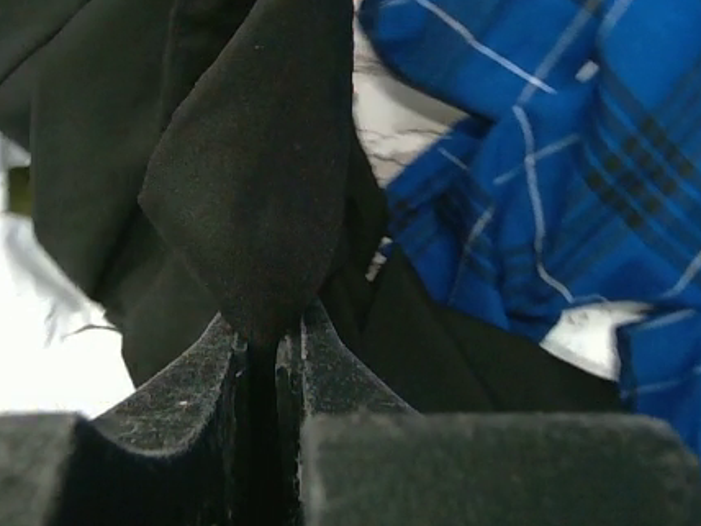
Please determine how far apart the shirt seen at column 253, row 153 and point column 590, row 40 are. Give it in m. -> It comes to 0.294m.
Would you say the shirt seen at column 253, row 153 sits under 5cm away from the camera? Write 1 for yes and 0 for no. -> 0
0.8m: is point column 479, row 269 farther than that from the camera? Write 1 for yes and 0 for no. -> 0
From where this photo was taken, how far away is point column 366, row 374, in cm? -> Maybe 9.5cm.
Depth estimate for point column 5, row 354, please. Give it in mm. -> Depth: 376mm.
